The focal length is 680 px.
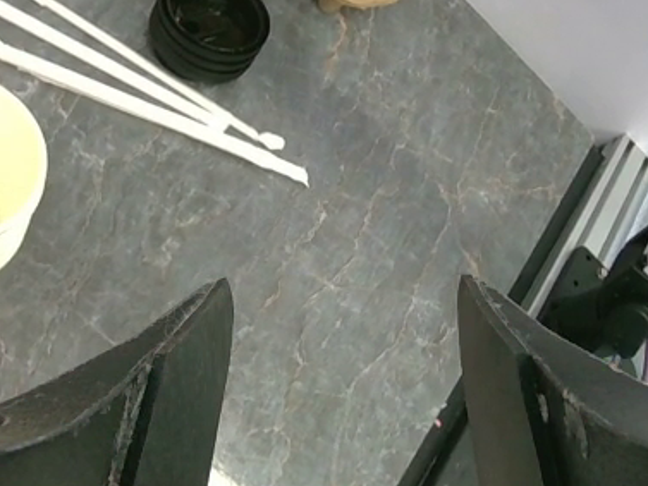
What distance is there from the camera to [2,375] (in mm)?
423

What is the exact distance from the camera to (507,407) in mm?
104

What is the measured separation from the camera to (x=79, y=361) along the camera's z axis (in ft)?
1.46

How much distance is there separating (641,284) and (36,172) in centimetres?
44.1

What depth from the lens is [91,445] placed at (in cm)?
7.4

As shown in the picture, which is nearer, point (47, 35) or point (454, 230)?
point (47, 35)

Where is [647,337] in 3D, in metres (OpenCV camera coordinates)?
(0.264, 0.077, 0.543)

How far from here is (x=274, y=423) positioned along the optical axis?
49.1cm

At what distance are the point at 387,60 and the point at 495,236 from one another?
0.21m

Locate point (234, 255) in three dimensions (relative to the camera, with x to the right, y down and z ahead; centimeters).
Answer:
(-6.8, 0.9, 52.2)

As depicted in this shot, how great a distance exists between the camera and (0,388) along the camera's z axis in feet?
1.38

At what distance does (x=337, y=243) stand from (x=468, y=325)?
1.411 ft

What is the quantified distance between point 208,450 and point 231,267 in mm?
392

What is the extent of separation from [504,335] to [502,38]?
74.3 centimetres

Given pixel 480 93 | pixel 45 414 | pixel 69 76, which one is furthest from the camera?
pixel 480 93

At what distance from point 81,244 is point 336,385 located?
0.700ft

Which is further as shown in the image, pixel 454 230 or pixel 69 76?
pixel 454 230

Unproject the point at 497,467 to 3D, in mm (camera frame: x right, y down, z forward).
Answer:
(29, 37, 112)

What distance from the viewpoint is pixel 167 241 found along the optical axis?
501 mm

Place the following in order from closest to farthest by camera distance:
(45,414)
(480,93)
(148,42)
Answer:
(45,414) → (148,42) → (480,93)

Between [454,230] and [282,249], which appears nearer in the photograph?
[282,249]

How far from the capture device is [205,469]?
0.13m

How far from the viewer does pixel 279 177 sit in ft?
1.85
